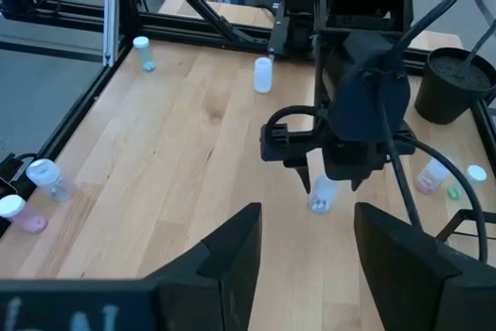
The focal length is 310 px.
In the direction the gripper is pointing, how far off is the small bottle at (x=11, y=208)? 21.7 cm
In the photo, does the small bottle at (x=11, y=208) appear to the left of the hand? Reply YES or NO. YES
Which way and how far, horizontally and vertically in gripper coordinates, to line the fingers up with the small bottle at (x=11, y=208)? left by 32.6 cm, down by 11.4 cm
